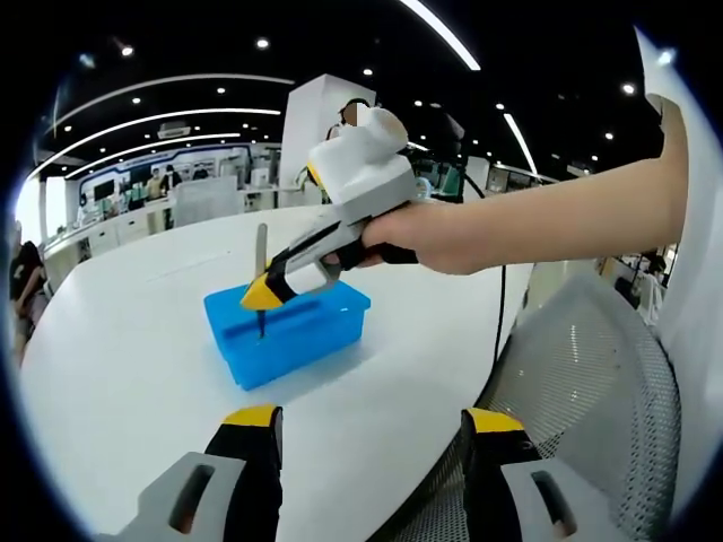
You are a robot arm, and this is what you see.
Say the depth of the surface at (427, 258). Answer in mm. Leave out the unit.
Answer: 176
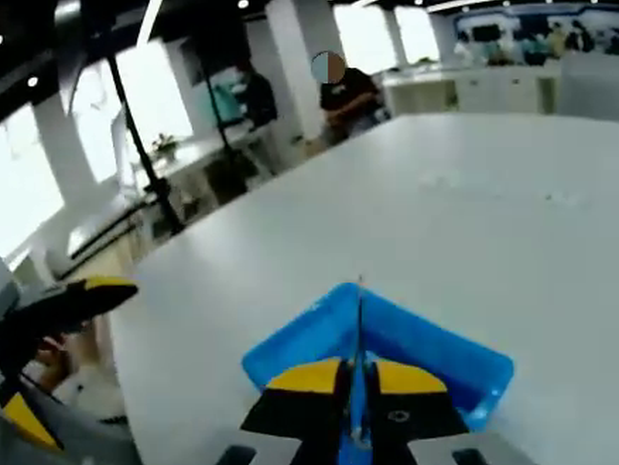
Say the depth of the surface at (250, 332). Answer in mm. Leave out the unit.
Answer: 329
